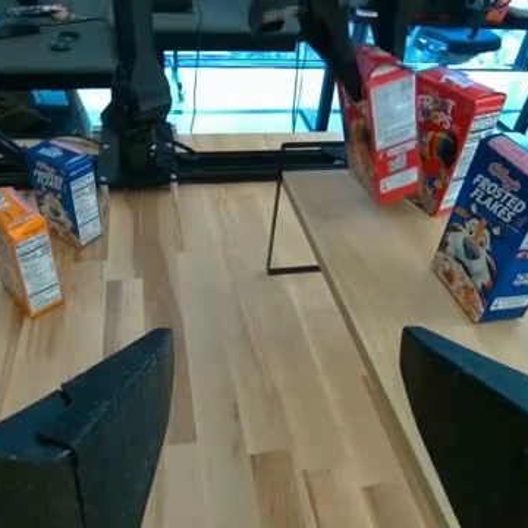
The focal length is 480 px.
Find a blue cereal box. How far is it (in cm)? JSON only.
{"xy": [527, 192], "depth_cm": 30.4}
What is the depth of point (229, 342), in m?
0.528
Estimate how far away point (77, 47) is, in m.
1.067
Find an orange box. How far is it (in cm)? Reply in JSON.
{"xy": [15, 225], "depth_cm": 46.4}
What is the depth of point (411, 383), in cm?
9.9
